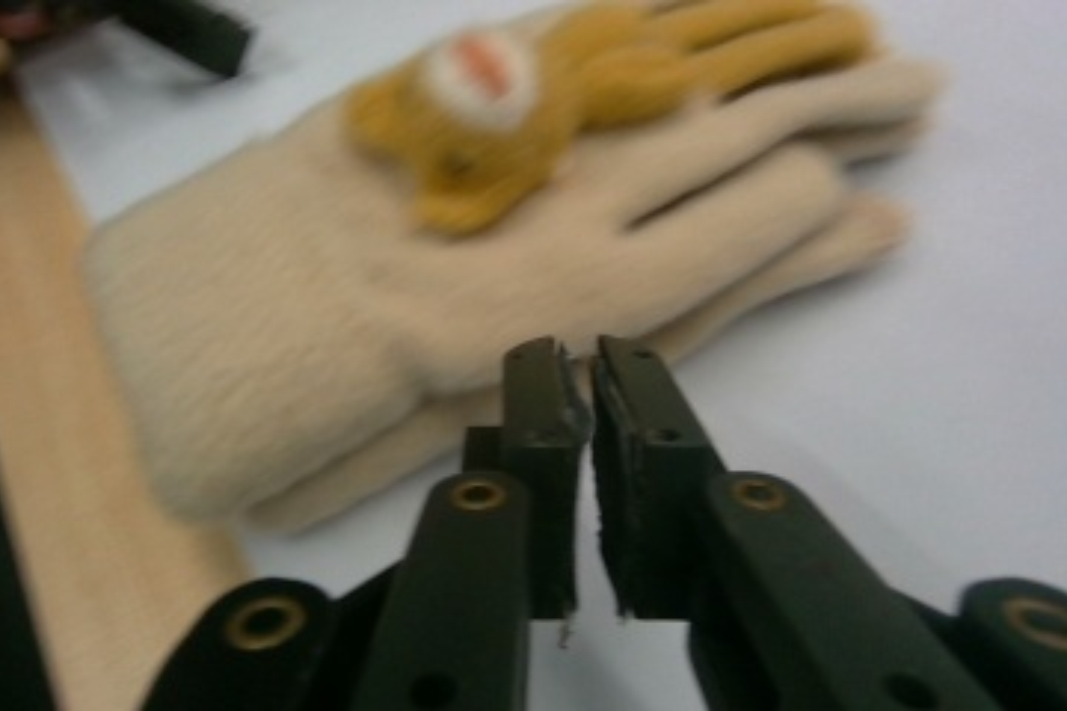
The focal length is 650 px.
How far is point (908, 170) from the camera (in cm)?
17.3
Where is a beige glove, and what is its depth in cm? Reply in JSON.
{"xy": [309, 327], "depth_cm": 13.0}
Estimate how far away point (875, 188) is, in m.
0.17
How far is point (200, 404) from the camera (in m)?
0.12
